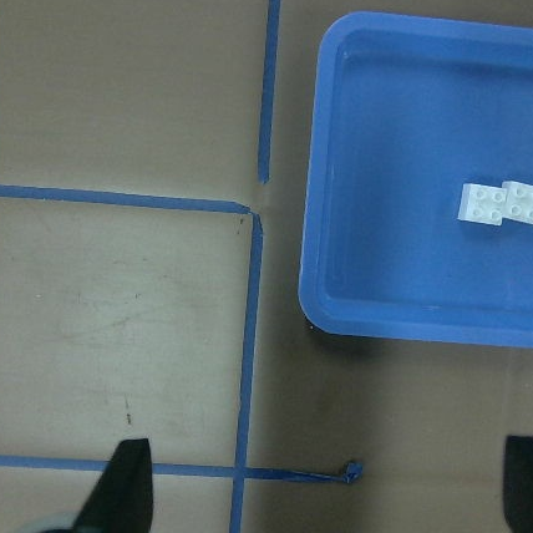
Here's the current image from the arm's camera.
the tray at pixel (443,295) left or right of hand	right
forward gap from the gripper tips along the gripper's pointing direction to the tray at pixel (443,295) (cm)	35.9
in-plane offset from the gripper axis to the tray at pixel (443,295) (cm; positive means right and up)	(12.7, -3.7)
